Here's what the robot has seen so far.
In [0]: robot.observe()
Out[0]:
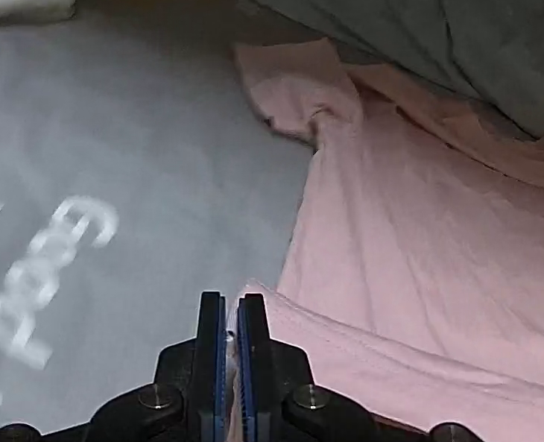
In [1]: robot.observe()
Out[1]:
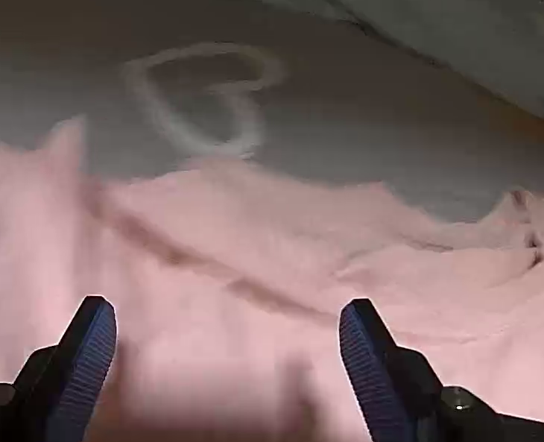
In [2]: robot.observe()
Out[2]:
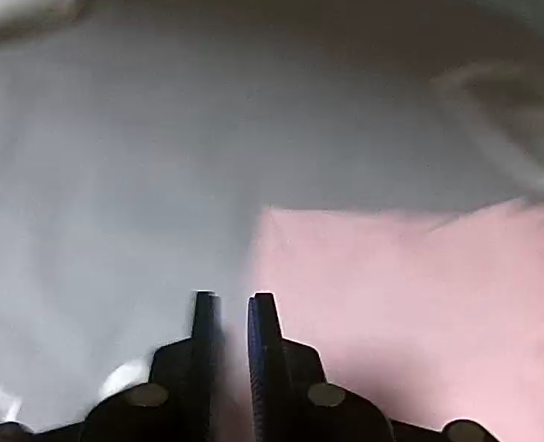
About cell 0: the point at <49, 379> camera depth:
0.17 meters.
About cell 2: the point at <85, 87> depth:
0.22 meters.
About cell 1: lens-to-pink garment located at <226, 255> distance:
0.19 meters.
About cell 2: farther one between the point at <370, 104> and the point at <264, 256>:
The point at <370, 104>.
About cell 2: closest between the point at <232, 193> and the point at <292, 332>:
The point at <292, 332>.
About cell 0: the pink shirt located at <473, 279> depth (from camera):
0.29 meters.
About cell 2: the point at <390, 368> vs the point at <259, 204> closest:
The point at <390, 368>.
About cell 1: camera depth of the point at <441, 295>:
0.24 meters.
